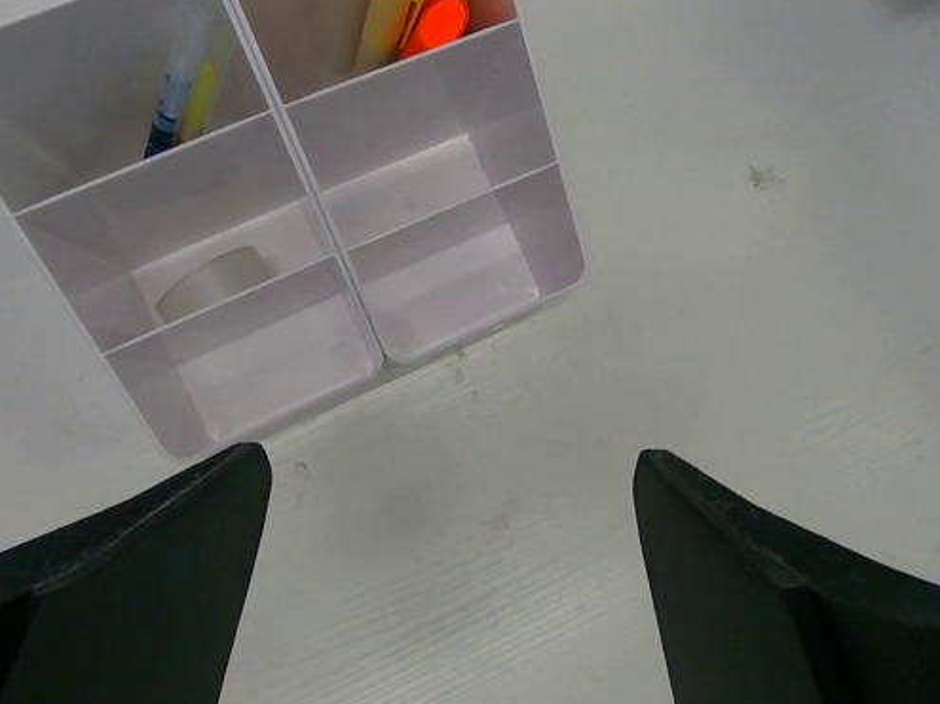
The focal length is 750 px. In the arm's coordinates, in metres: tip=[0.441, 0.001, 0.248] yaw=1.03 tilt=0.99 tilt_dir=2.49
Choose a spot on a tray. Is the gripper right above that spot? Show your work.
Tray: at (544, 177)
Spot straight below the gripper: (396, 454)
Offset right in the image ≈ 0.054 m
Offset up in the image ≈ 0.113 m
Image right, in the arm's axes = (cos(yaw), sin(yaw)) = (cos(1.03), sin(1.03)) = (0.515, 0.857)
Image up, in the arm's axes = (-sin(yaw), cos(yaw)) = (-0.857, 0.515)
Move = offset right * image right + offset up * image up = 0.054 * (0.515, 0.857) + 0.113 * (-0.857, 0.515) = (-0.069, 0.104) m
Target = tip + move = (0.441, 0.001) + (-0.069, 0.104) = (0.372, 0.105) m
Distance to move = sqrt((-0.069)^2 + 0.104^2) = 0.125 m
Lined up (within 0.02 m)? 0.125 >= 0.02, so no
